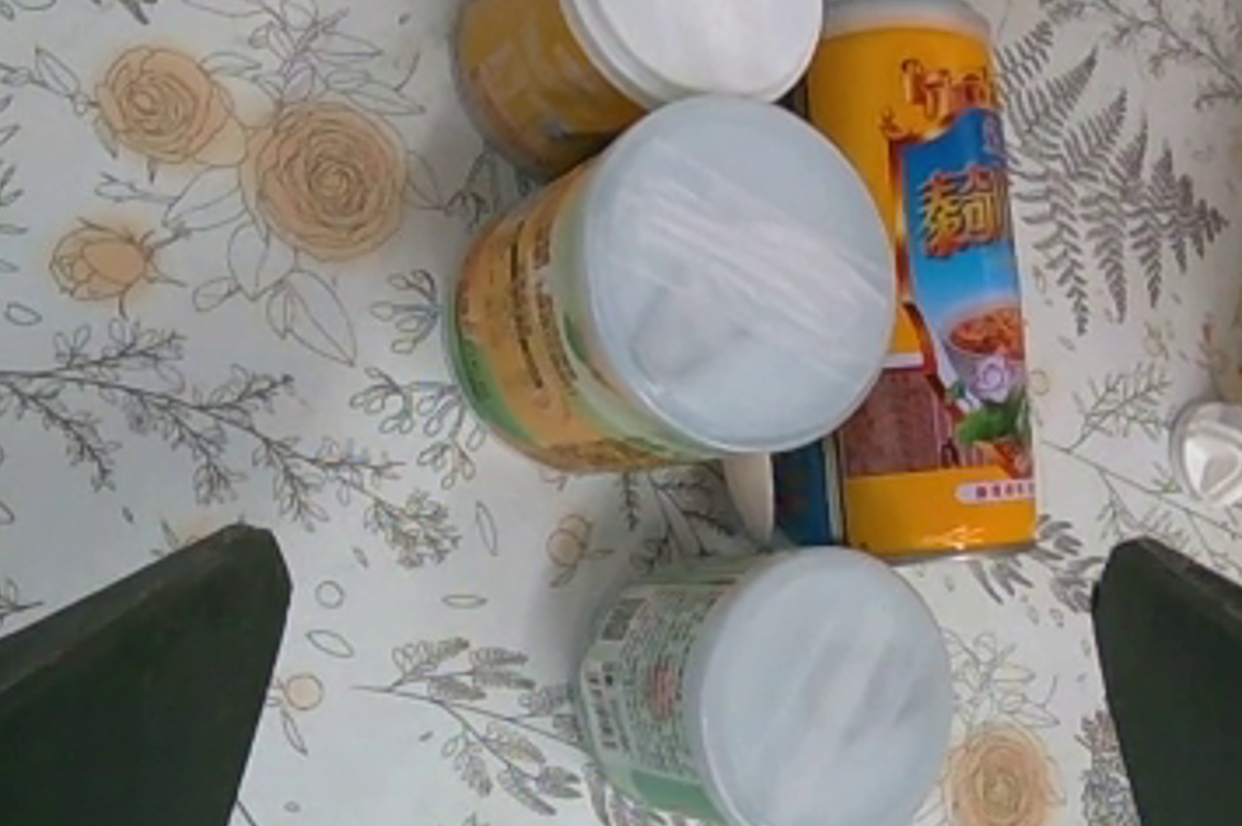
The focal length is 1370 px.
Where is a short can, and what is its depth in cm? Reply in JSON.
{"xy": [764, 698], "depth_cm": 29.1}
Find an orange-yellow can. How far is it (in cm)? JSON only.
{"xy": [928, 470], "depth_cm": 33.2}
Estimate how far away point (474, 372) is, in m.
0.324
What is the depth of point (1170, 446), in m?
0.461
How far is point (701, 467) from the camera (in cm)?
36.9
